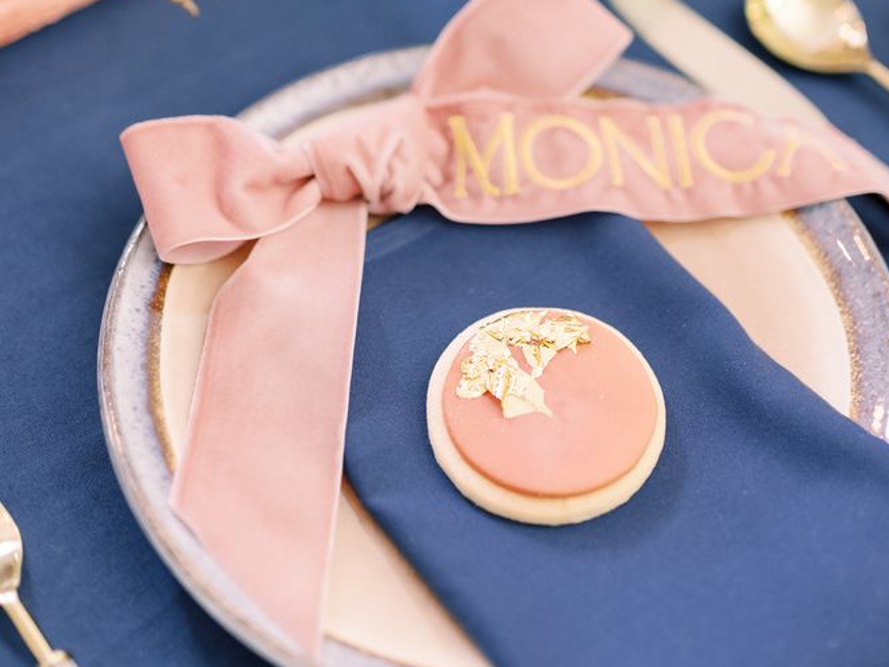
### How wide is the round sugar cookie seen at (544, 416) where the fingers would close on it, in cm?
The round sugar cookie seen at (544, 416): about 7.3 centimeters.

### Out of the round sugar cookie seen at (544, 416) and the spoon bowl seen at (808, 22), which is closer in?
The round sugar cookie is nearer.

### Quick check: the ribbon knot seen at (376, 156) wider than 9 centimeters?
no

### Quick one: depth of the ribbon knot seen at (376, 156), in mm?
I'd estimate 568 millimeters.

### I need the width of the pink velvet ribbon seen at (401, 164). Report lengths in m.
0.036 meters or so.

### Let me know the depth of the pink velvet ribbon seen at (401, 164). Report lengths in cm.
Around 57.1 centimeters.

